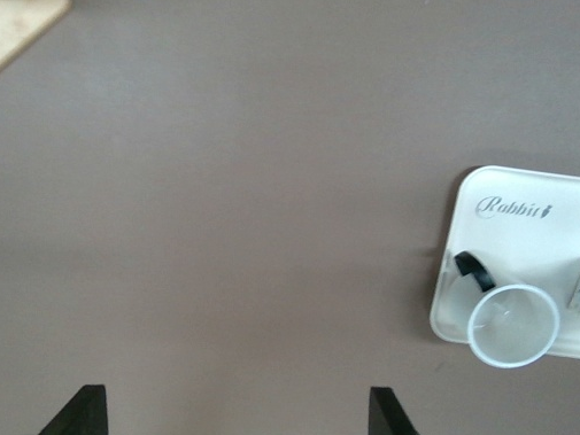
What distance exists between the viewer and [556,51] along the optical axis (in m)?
0.515

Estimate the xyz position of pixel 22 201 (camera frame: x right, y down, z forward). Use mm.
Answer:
(-333, -20, 534)

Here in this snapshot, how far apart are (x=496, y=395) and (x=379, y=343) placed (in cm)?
17.6

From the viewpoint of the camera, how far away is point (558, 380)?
0.588m

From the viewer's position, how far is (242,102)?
518 mm

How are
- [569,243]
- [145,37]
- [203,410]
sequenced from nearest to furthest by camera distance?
[145,37], [569,243], [203,410]

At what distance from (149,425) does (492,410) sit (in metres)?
0.467

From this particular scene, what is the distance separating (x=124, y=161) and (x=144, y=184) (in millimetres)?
35

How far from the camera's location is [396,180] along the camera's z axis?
53.7 centimetres

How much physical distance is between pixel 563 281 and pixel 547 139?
17.6 centimetres

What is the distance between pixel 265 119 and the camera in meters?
0.522

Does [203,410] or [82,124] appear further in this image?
[203,410]

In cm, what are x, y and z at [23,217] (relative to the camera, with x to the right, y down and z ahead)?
(-33.4, 0.0, 53.8)

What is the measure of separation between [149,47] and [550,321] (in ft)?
1.750

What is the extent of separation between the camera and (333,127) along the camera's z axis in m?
0.525

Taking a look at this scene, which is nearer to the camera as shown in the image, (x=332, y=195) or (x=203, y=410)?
(x=332, y=195)

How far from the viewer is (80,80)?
511 mm

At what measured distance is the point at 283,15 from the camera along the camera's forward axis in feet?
1.649

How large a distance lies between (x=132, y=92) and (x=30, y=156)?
15.0cm

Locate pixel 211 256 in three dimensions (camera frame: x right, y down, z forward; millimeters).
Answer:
(-98, 49, 550)

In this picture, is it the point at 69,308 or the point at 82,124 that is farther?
the point at 69,308

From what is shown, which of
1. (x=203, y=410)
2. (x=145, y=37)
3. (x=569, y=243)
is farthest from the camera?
(x=203, y=410)

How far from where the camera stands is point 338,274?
1.827 ft
